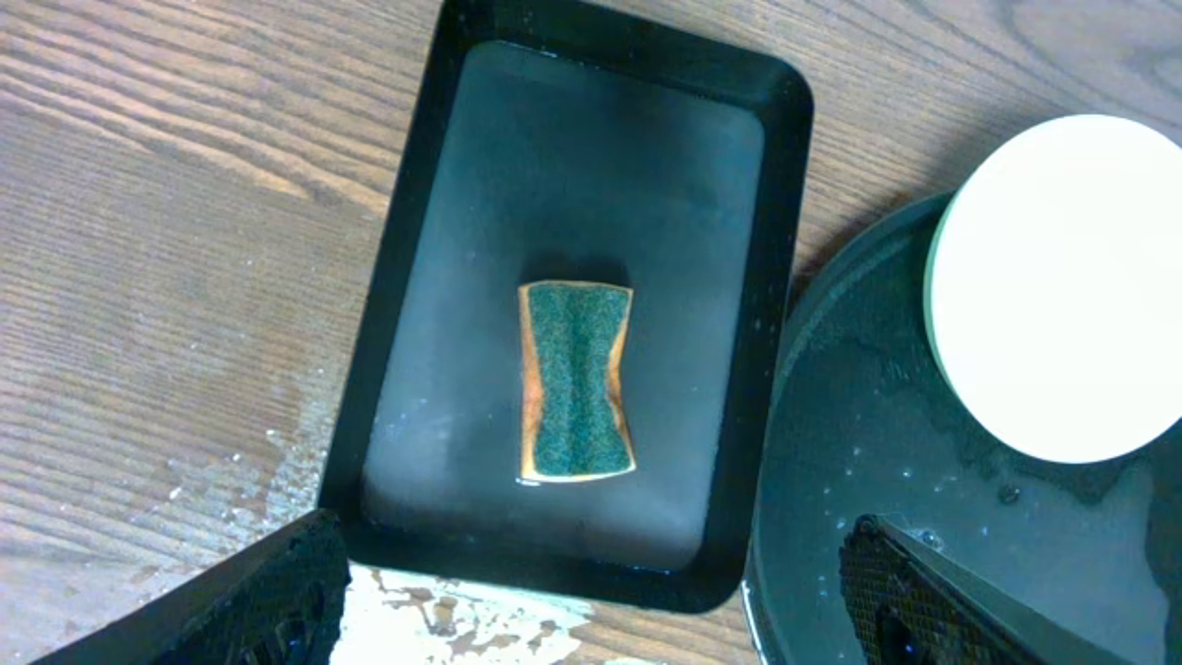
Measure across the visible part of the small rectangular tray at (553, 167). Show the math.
Actual size: about 19.3 cm
Edges: (376, 267), (779, 332)
Size in pixels = sqrt((779 - 376)^2 + (332 - 267)^2) = 408 px
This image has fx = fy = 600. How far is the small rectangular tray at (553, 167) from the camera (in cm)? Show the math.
Depth = focal length * actual size / size in pixels = 600 * 19.3 / 408 = 28.4 cm
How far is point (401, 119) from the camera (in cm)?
30.6
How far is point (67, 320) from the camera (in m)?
0.272
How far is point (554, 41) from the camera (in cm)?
31.6
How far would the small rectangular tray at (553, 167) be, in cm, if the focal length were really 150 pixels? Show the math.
Depth = focal length * actual size / size in pixels = 150 * 19.3 / 408 = 7.1 cm
